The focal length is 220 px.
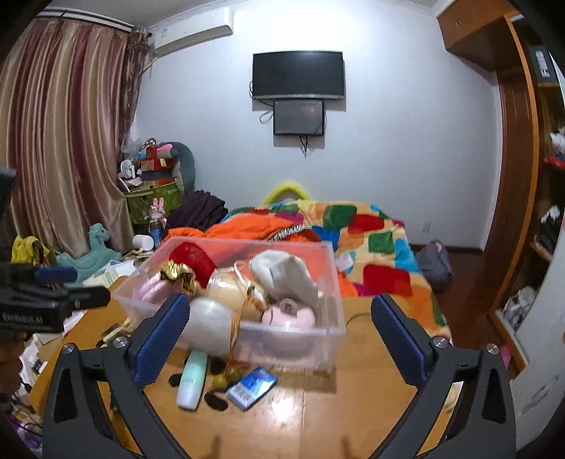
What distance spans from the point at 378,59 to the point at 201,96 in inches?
62.37

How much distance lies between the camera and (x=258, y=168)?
180.2 centimetres

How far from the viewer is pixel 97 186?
53.49 inches

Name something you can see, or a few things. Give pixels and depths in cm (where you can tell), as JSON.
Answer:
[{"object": "red pouch", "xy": [192, 260], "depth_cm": 25.1}, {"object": "mint tube", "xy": [192, 380], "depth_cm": 17.4}, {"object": "clear bin", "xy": [332, 282]}]

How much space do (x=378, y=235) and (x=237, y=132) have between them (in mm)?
1488

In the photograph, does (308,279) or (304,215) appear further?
(304,215)

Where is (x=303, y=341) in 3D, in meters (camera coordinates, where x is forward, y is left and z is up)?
(0.178, -0.023, -0.095)

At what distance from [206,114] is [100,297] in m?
1.97

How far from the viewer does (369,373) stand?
192 millimetres

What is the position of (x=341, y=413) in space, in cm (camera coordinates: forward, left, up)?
(15.2, -6.1, -17.4)

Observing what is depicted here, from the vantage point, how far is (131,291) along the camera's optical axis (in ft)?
0.74

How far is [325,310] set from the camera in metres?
0.25

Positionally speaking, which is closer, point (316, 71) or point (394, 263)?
point (394, 263)

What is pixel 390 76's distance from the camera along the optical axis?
1.28m

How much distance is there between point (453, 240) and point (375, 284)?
1.92 meters

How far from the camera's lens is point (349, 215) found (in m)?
0.93

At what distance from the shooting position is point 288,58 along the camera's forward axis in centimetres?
132.5

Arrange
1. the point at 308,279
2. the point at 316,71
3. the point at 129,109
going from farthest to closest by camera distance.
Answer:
the point at 129,109, the point at 316,71, the point at 308,279
